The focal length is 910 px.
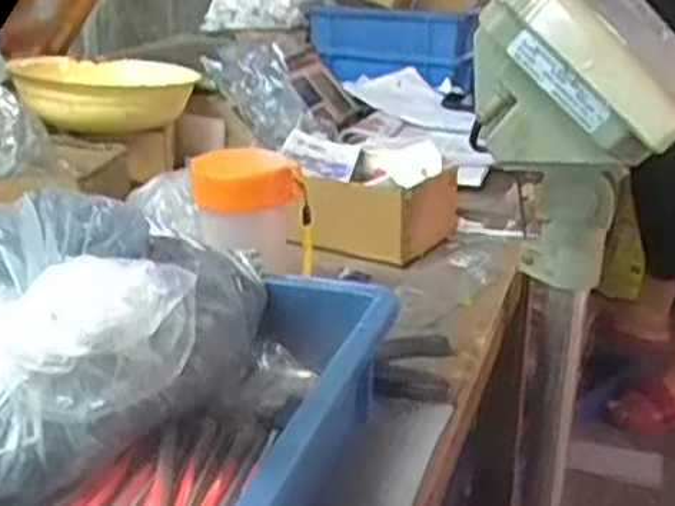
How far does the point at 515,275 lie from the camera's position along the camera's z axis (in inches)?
31.41

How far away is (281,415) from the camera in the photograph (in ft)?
1.640

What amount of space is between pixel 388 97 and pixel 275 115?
39.1cm

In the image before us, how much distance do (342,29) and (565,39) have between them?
3.367 ft

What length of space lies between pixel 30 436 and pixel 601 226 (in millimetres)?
491

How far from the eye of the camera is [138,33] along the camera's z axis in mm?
1583

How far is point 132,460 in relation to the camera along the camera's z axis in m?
0.417

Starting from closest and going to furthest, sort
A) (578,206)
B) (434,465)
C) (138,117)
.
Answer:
(434,465) → (578,206) → (138,117)

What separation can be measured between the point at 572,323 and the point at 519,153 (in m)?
0.179

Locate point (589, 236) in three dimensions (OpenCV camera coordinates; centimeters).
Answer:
(20.3, -1.3, 72.2)

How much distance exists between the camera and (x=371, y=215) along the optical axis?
803mm

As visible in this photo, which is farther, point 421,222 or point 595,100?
point 421,222

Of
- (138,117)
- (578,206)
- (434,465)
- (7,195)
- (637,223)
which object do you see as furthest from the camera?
(637,223)

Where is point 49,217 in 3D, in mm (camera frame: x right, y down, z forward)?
(-151, -18, 485)

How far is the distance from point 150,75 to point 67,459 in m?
0.728

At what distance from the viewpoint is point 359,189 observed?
80.0 centimetres

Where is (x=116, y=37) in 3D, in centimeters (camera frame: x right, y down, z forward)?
(-38.0, -37.1, 158.4)

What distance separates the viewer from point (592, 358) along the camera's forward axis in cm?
179.0

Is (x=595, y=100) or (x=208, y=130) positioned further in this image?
(x=208, y=130)

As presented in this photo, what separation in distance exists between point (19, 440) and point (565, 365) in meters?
0.523

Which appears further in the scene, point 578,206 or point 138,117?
point 138,117

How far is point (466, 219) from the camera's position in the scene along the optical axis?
91.4 centimetres

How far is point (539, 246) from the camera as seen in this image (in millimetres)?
752
